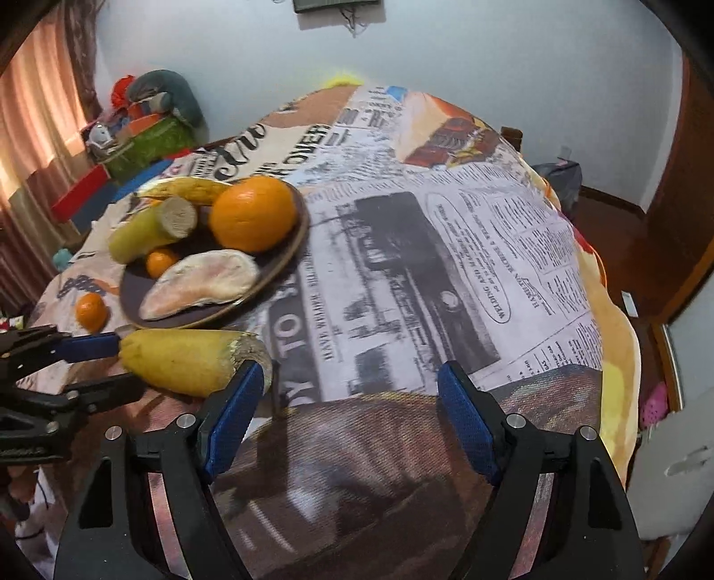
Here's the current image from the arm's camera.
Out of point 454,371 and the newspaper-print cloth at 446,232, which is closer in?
point 454,371

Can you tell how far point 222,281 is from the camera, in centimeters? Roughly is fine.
Maybe 17 centimeters.

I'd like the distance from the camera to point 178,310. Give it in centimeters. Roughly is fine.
Close to 17 centimeters.

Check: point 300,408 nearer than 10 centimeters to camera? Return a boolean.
False

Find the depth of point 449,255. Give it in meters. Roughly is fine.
Depth: 0.19 meters.

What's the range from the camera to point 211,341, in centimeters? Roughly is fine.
Approximately 12 centimeters.

